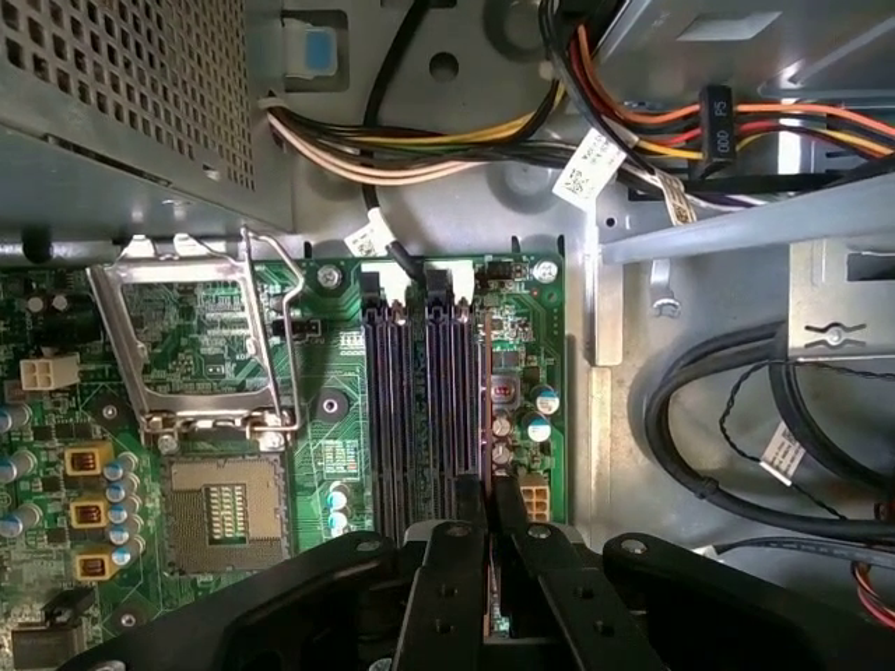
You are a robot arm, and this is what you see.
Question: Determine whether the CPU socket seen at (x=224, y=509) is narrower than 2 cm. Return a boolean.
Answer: false

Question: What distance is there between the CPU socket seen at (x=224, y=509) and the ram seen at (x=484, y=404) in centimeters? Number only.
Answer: 9.7

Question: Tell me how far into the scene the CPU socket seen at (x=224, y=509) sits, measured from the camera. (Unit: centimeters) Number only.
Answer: 19.0

